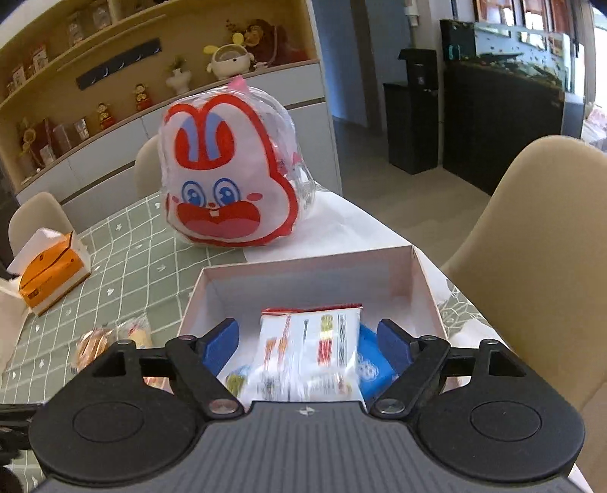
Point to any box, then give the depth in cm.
[422, 282], 21.3 centimetres
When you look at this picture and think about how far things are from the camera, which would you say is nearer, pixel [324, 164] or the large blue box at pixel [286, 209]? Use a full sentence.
This image doesn't seem to have a large blue box in it.
